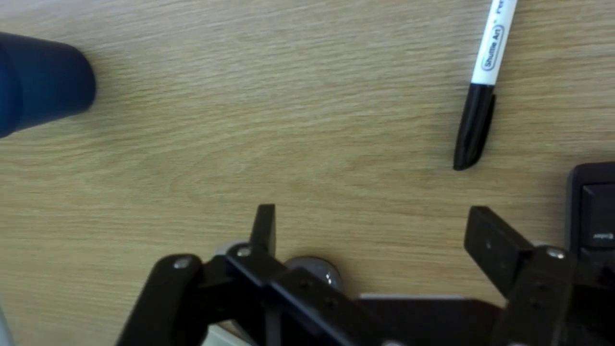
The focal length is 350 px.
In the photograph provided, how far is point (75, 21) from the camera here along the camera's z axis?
0.28 meters

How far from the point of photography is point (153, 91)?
27.7 cm

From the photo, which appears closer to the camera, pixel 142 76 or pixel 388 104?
pixel 388 104

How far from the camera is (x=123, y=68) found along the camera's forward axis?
279 mm

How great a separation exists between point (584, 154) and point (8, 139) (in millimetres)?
467

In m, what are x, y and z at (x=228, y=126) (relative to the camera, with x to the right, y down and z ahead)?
(-0.061, -0.037, 0.268)

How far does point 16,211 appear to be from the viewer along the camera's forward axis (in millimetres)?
363

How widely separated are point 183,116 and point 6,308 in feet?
1.19

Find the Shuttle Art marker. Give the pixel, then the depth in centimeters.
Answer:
[483,79], 19.9 centimeters

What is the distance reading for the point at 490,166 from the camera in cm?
22.5

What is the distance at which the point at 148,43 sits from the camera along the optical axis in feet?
0.87

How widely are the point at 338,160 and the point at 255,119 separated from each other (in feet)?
0.22

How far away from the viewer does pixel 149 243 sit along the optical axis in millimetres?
326

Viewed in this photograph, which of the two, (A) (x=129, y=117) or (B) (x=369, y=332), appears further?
(A) (x=129, y=117)

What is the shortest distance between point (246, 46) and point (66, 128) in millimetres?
190

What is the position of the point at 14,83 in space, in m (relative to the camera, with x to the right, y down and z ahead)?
(-0.180, -0.056, 0.216)

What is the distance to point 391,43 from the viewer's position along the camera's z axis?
8.65 inches

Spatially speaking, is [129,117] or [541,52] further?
[129,117]
